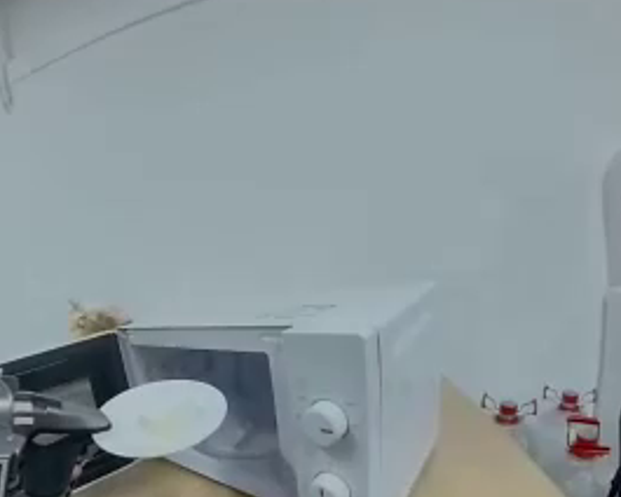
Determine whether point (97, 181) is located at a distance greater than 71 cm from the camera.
Yes.
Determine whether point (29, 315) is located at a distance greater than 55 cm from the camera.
Yes.
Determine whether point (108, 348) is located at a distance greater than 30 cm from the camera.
Yes.
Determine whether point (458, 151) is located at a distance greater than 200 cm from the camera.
No.
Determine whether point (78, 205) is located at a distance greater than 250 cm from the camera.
No.
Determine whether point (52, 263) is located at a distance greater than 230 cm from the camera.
No.
